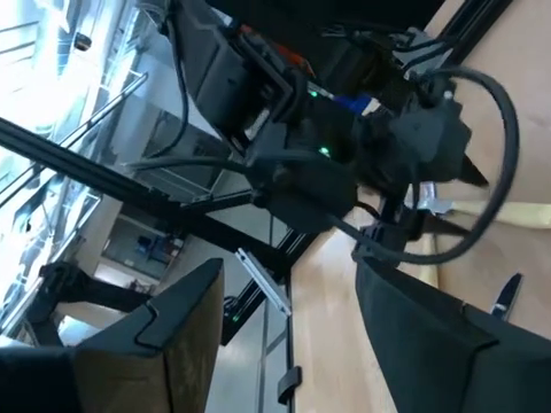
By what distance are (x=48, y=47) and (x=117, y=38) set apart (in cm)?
86.4

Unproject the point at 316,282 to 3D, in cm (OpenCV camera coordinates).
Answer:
(6.5, 12.4, 60.5)

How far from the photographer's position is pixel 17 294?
4241mm

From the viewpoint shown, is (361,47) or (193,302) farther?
(361,47)

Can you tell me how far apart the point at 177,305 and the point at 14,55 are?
4.512 metres

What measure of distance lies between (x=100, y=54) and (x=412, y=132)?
4.852 meters

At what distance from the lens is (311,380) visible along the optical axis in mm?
494

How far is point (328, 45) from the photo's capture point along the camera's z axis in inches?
19.56

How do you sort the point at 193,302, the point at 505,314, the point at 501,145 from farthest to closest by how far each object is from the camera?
the point at 501,145 → the point at 505,314 → the point at 193,302

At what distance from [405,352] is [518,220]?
11.93 inches

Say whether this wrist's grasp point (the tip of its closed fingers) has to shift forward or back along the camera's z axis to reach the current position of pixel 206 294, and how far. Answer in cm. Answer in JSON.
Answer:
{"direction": "back", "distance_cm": 3.0}

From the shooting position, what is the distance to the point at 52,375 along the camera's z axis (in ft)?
0.110

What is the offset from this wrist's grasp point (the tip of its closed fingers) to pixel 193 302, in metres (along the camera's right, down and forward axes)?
(-0.020, 0.000, -0.036)

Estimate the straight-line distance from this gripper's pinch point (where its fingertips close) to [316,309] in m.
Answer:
0.481

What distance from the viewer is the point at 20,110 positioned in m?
3.762

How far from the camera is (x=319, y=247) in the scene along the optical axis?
65.4 centimetres

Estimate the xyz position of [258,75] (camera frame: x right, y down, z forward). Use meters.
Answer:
(-0.013, -0.099, 0.280)

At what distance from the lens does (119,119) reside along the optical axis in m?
4.639

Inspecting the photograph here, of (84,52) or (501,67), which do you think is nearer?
(501,67)

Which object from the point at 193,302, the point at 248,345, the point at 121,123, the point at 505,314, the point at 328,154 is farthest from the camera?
the point at 121,123

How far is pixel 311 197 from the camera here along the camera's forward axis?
9.90 inches

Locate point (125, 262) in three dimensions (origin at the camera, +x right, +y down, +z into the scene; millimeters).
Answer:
(-1819, 674, 4366)

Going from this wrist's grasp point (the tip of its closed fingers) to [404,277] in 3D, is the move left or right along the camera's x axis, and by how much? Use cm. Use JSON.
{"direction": "right", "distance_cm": 2.7}

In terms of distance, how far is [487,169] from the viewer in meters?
0.389

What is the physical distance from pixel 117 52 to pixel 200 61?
483.5cm

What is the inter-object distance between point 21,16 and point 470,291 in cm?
443.3

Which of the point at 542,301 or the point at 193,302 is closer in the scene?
the point at 193,302
